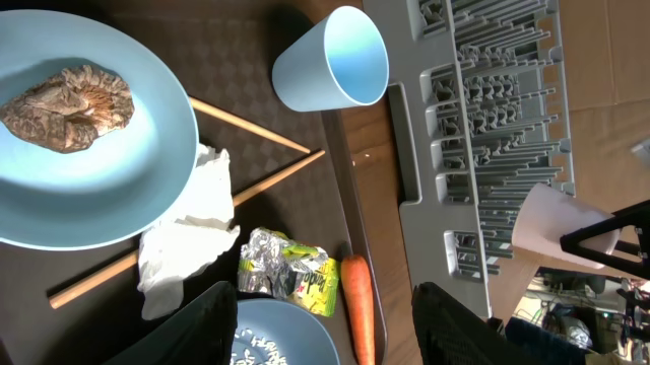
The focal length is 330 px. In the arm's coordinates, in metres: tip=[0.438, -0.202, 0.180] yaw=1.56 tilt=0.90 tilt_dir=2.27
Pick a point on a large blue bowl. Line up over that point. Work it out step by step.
Large blue bowl: pixel (82, 198)
Where the gripper would land: (156, 250)
Gap right in the picture ~ -0.037 m
Gap up in the picture ~ 0.032 m
Picture right, in the arm's axes = (cos(yaw), sin(yaw)) = (cos(1.56), sin(1.56)) = (0.011, 1.000)
Picture up, in the arm's axes = (-sin(yaw), cos(yaw)) = (-1.000, 0.011)
Move = gap right * picture right + gap up * picture up = -0.037 * (0.011, 1.000) + 0.032 * (-1.000, 0.011) = (-0.032, -0.037) m
Target = tip + move = (0.438, -0.202) + (-0.032, -0.037) = (0.406, -0.239) m
Distance to move = sqrt((-0.032)**2 + (-0.037)**2) = 0.049 m
Lined up to begin with (within 0.02 m)? 0.049 >= 0.02, so no
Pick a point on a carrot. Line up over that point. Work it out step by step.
Carrot: pixel (355, 272)
Where the gripper would land: (156, 250)
Gap right in the picture ~ 0.191 m
Gap up in the picture ~ -0.037 m
Picture right, in the arm's axes = (cos(yaw), sin(yaw)) = (cos(1.56), sin(1.56)) = (0.011, 1.000)
Picture up, in the arm's axes = (-sin(yaw), cos(yaw)) = (-1.000, 0.011)
Move = gap right * picture right + gap up * picture up = 0.191 * (0.011, 1.000) + (-0.037) * (-1.000, 0.011) = (0.039, 0.191) m
Target = tip + move = (0.438, -0.202) + (0.039, 0.191) = (0.477, -0.011) m
Distance to move = sqrt(0.039**2 + 0.191**2) = 0.195 m
Lined up to begin with (within 0.02 m)? 0.195 >= 0.02, so no
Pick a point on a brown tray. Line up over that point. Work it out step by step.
Brown tray: pixel (217, 40)
Where the gripper would land: (156, 250)
Gap right in the picture ~ 0.045 m
Gap up in the picture ~ 0.164 m
Picture right, in the arm's axes = (cos(yaw), sin(yaw)) = (cos(1.56), sin(1.56)) = (0.011, 1.000)
Picture up, in the arm's axes = (-sin(yaw), cos(yaw)) = (-1.000, 0.011)
Move = gap right * picture right + gap up * picture up = 0.045 * (0.011, 1.000) + 0.164 * (-1.000, 0.011) = (-0.164, 0.047) m
Target = tip + move = (0.438, -0.202) + (-0.164, 0.047) = (0.274, -0.155) m
Distance to move = sqrt((-0.164)**2 + 0.047**2) = 0.171 m
Lined up to begin with (within 0.02 m)? 0.171 >= 0.02, so no
